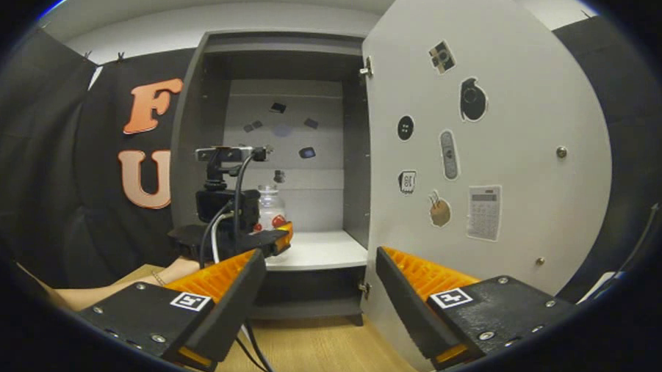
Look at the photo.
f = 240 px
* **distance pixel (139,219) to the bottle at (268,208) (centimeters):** 73.9
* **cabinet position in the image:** (187,134)
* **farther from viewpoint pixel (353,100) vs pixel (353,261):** pixel (353,100)
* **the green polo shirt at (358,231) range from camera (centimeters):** no green polo shirt in this image
